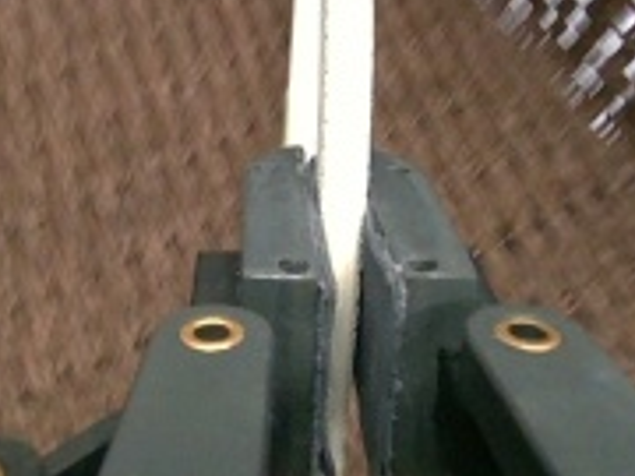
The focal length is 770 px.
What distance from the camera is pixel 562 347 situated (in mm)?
73

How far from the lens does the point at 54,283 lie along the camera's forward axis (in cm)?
23.1

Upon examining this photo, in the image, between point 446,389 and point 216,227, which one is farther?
point 216,227

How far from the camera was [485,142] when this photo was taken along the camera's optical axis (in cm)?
26.1

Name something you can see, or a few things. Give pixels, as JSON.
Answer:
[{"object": "hanger", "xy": [340, 12]}]

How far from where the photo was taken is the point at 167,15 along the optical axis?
0.905ft

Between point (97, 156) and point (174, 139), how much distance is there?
0.03 m

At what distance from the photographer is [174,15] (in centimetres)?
27.6

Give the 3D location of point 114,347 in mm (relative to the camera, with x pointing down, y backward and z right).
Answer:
(32, -224, -60)

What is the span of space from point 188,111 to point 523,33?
4.90 inches

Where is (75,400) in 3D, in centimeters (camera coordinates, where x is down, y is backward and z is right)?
(4.6, -21.7, -6.9)

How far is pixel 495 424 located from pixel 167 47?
0.754 ft

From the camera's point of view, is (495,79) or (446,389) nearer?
(446,389)

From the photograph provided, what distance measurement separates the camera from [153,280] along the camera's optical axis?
23.3 cm

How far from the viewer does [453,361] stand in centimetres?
7.8

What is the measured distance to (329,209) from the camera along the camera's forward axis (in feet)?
0.31

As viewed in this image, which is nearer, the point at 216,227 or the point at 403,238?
the point at 403,238

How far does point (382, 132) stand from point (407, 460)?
18.8cm
